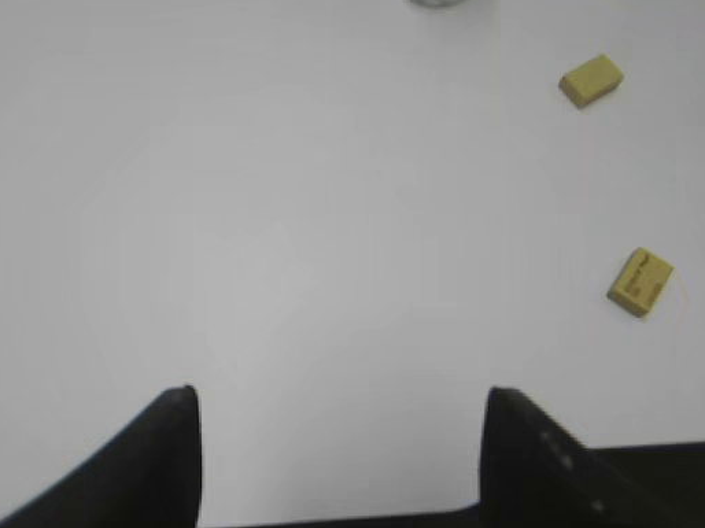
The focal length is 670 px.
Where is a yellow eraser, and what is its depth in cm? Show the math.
Position in the image: (597, 77)
Edge pixels: (567, 94), (616, 67)
Size in the image = sqrt((616 - 567)^2 + (94 - 67)^2) = 56 px
True size: about 3.4 cm
Depth = focal length * true size / size in the image = 670 * 3.4 / 56 = 40.7 cm
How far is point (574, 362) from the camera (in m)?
0.355
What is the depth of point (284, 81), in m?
0.421
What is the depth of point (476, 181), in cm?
39.6
